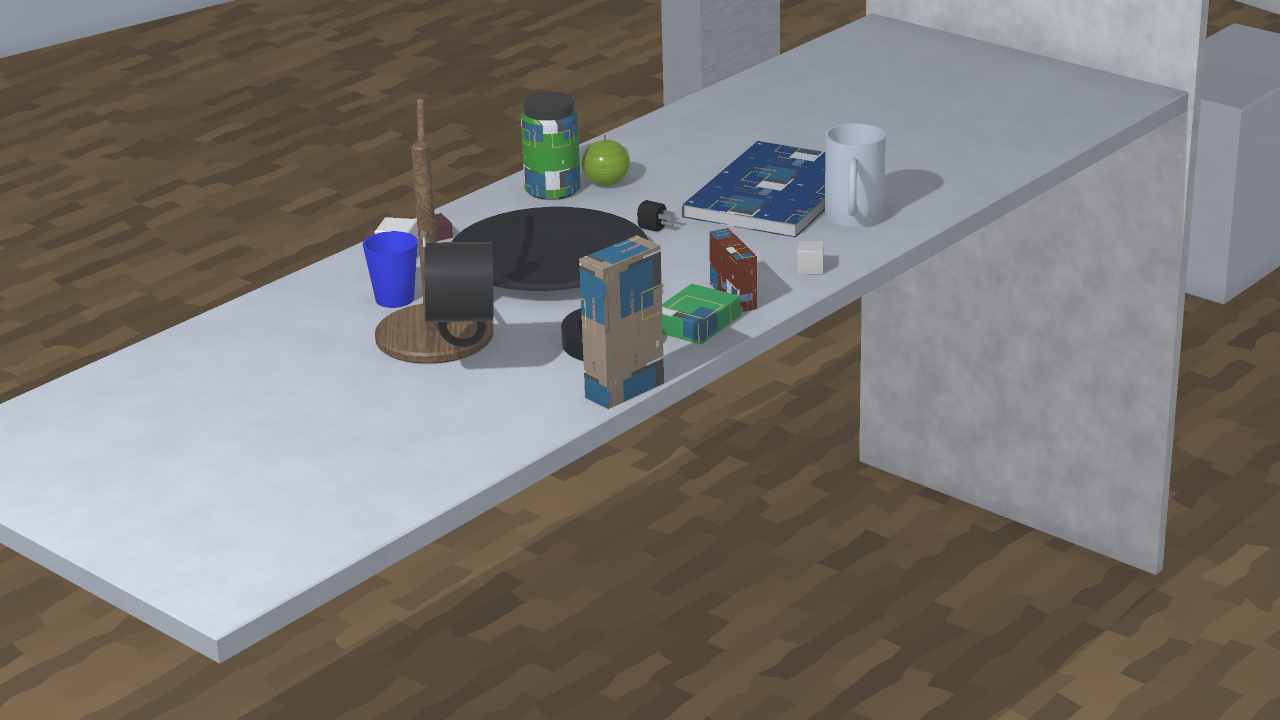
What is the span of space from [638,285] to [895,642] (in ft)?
4.052

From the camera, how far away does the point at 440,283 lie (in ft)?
8.924

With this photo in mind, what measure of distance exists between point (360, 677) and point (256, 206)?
72.03 inches

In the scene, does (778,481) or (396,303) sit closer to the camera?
(396,303)

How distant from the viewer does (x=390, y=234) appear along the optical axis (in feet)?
9.839

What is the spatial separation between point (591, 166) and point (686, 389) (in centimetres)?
54.6

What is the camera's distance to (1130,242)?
12.169 feet

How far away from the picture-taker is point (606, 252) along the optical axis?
2699 millimetres

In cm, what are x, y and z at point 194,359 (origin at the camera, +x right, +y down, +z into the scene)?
(-51.9, -0.1, 287.8)

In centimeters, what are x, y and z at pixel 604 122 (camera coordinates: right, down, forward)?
(-8.2, -54.7, 568.5)

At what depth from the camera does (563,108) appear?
320.8 centimetres

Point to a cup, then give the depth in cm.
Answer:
[392,267], 295.3 cm

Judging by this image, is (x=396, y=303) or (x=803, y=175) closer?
(x=396, y=303)

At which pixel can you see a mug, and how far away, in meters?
(854, 174), 3.095 meters

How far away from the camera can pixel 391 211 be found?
526.6 centimetres

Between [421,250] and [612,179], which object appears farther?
[612,179]

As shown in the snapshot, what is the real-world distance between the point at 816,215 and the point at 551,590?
3.238 feet

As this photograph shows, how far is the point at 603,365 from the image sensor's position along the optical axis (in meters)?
2.720

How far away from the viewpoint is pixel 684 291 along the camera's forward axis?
2.941m
